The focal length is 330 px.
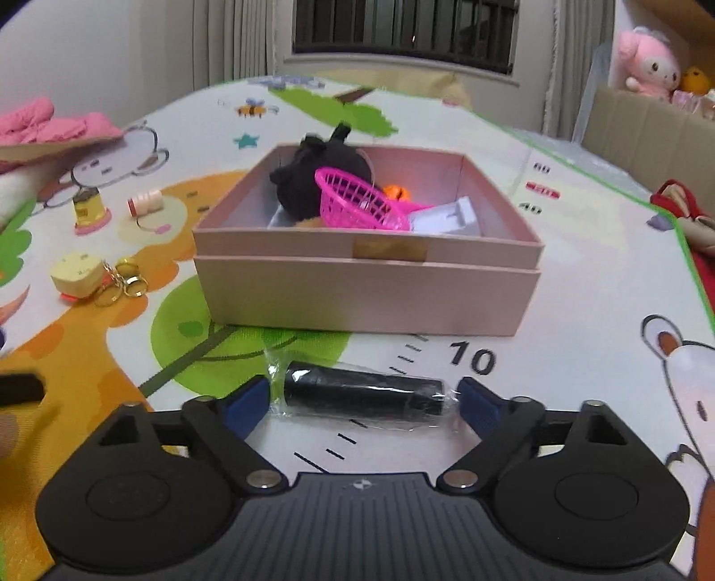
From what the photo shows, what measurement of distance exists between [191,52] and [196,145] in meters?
1.717

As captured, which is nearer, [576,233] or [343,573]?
[343,573]

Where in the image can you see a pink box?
(367, 286)

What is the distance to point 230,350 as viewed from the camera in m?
0.183

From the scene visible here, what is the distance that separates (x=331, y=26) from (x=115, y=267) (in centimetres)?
206.0

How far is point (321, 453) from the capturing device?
137mm

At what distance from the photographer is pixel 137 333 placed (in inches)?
7.25

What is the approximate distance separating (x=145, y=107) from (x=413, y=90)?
1.218 m

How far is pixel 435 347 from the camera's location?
19.0 centimetres

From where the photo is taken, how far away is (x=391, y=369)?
17.8cm

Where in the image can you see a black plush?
[309, 180]

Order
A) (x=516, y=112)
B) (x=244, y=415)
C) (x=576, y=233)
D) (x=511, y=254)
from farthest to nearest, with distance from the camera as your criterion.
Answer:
(x=516, y=112) > (x=576, y=233) > (x=511, y=254) > (x=244, y=415)

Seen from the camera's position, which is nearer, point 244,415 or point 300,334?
point 244,415

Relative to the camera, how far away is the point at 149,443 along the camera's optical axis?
0.061 metres

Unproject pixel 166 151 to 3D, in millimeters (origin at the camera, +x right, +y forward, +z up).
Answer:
(-320, 432, 245)

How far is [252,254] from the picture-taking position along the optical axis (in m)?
0.167

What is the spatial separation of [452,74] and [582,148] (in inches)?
27.72

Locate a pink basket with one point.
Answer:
[358, 206]

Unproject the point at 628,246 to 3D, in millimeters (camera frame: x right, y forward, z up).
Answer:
(335, 316, 69)

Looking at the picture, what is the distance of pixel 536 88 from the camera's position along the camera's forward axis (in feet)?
5.207
